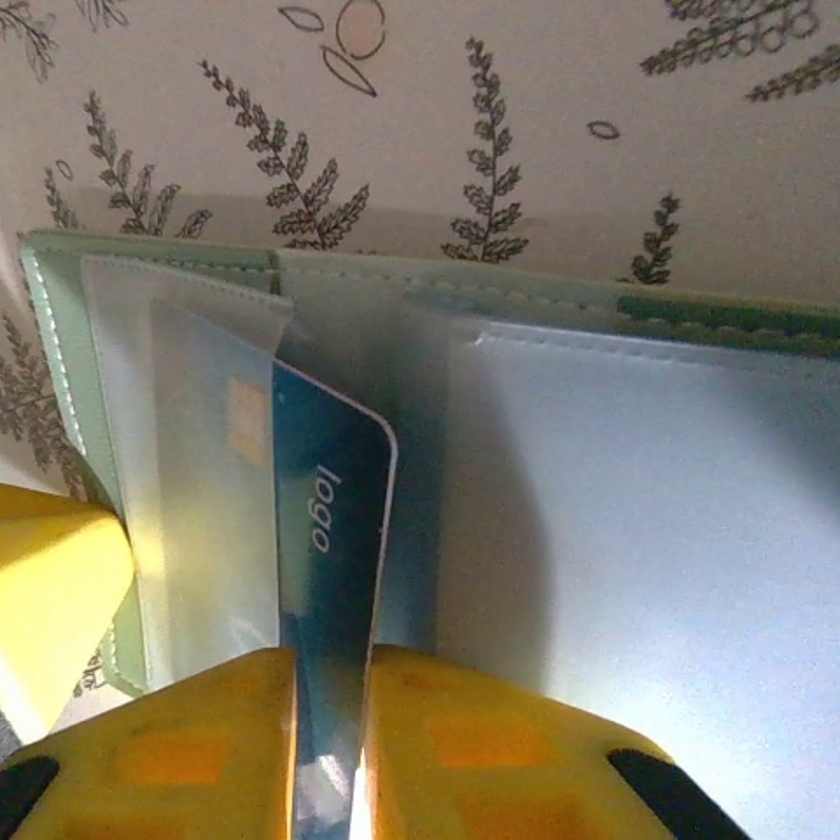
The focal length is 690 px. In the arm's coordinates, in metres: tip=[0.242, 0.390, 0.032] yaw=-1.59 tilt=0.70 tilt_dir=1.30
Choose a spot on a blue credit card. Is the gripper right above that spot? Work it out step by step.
Blue credit card: pixel (333, 508)
Where the gripper would land: (330, 678)
Gap right in the picture ~ 0.002 m
Gap up in the picture ~ 0.026 m
Picture right, in the arm's axes = (cos(yaw), sin(yaw)) = (cos(-1.59), sin(-1.59)) = (-0.019, -1.000)
Picture up, in the arm's axes = (-sin(yaw), cos(yaw)) = (1.000, -0.019)
Move = gap right * picture right + gap up * picture up = 0.002 * (-0.019, -1.000) + 0.026 * (1.000, -0.019) = (0.026, -0.002) m
Target = tip + move = (0.242, 0.390) + (0.026, -0.002) = (0.268, 0.388) m
Distance to move = sqrt(0.026**2 + (-0.002)**2) = 0.026 m
Lined up (within 0.02 m)? 0.026 >= 0.02, so no
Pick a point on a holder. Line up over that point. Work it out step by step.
Holder: pixel (63, 335)
Where the gripper would land: (330, 678)
Gap right in the picture ~ -0.062 m
Gap up in the picture ~ 0.042 m
Picture right, in the arm's axes = (cos(yaw), sin(yaw)) = (cos(-1.59), sin(-1.59)) = (-0.019, -1.000)
Picture up, in the arm's axes = (-sin(yaw), cos(yaw)) = (1.000, -0.019)
Move = gap right * picture right + gap up * picture up = -0.062 * (-0.019, -1.000) + 0.042 * (1.000, -0.019) = (0.043, 0.061) m
Target = tip + move = (0.242, 0.390) + (0.043, 0.061) = (0.285, 0.451) m
Distance to move = sqrt(0.043**2 + 0.061**2) = 0.075 m
Lined up before the move (within 0.02 m)? 0.075 >= 0.02, so no
